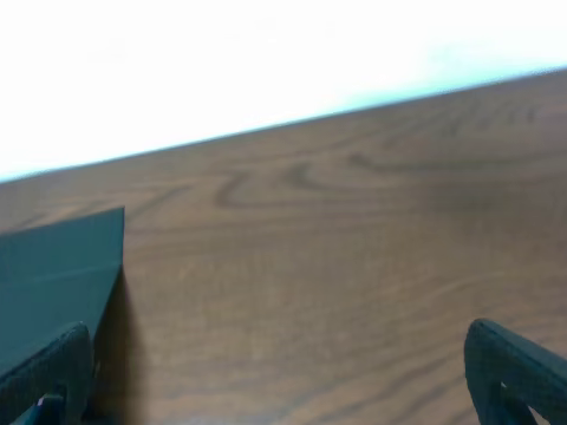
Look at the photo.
The camera is separated from the spot at 95,399 by 389 mm.
The camera is separated from the spot at 453,367 by 349 mm.
The real-world distance between the spot at 429,95 and the spot at 95,399 is approximately 517 mm.
The real-world distance between the spot at 197,162 and the spot at 453,367 is approximately 367 mm.
In camera coordinates, the spot at 429,95 has a depth of 482 mm.
